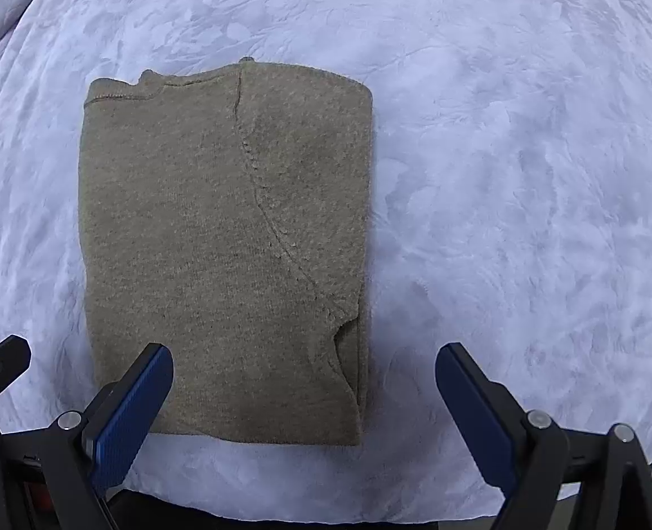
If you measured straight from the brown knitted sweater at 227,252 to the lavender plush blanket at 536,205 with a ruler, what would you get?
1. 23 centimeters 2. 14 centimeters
1

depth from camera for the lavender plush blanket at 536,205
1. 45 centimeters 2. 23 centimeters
2

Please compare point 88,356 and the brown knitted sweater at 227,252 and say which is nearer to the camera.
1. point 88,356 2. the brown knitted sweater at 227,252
2

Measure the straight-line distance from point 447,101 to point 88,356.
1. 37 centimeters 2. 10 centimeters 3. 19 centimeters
1

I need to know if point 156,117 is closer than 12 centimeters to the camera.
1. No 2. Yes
1

